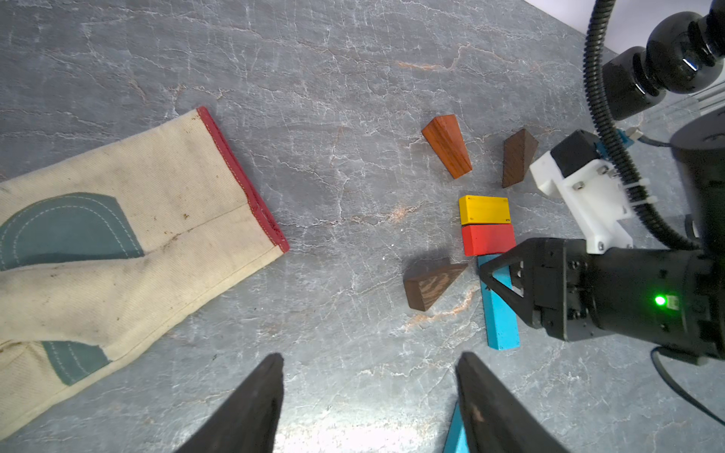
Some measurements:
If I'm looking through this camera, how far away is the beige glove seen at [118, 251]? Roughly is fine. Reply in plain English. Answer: About 18 centimeters from the camera.
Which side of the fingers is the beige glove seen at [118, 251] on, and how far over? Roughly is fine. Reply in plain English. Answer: Maybe 17 centimeters to the left.
